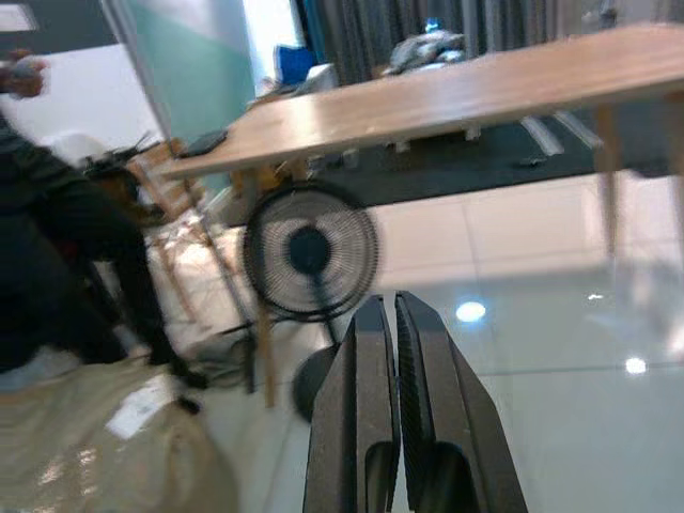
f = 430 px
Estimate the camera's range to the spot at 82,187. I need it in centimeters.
95.4 cm, roughly.
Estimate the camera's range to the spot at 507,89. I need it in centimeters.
86.7 cm, roughly.
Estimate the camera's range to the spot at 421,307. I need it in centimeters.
9.4 cm, roughly.
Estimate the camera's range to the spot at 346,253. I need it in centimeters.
92.3 cm, roughly.
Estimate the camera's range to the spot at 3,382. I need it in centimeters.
97.9 cm, roughly.
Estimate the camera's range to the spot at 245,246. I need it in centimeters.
91.3 cm, roughly.
